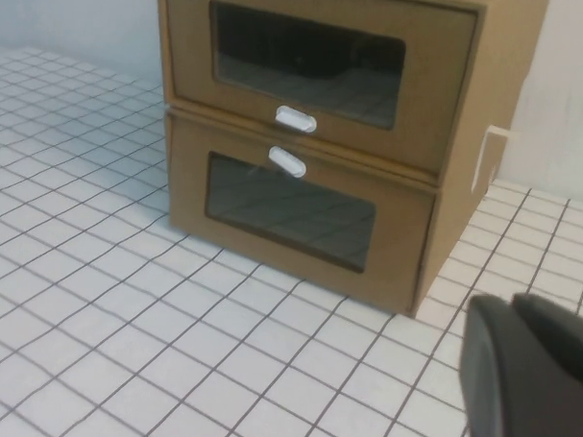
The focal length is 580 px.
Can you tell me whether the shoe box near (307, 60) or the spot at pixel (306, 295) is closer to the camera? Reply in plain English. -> Depth-wise, of the shoe box near (307, 60) and the spot at pixel (306, 295), the nearer is the shoe box near (307, 60).
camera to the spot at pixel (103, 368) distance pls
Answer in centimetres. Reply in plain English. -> From the viewpoint of this photo, the spot at pixel (103, 368) is 47.4 cm away.
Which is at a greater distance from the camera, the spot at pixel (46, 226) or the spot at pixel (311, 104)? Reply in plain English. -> Of the spot at pixel (46, 226) and the spot at pixel (311, 104), the one sitting further away is the spot at pixel (46, 226).
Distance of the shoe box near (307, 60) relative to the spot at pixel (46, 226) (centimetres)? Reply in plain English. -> The 3D distance between the spot at pixel (46, 226) and the shoe box near (307, 60) comes to 35.5 cm.
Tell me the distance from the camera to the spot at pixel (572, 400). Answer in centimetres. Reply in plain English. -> Relative to the camera, the spot at pixel (572, 400) sits at a depth of 6.3 cm.
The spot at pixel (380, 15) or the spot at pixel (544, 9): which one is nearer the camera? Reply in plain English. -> In the depth comparison of the spot at pixel (380, 15) and the spot at pixel (544, 9), the closer one is the spot at pixel (380, 15).
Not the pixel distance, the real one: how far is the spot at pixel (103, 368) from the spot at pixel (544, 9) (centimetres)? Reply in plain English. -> Going straight from the spot at pixel (103, 368) to the spot at pixel (544, 9) covers 58.8 cm.
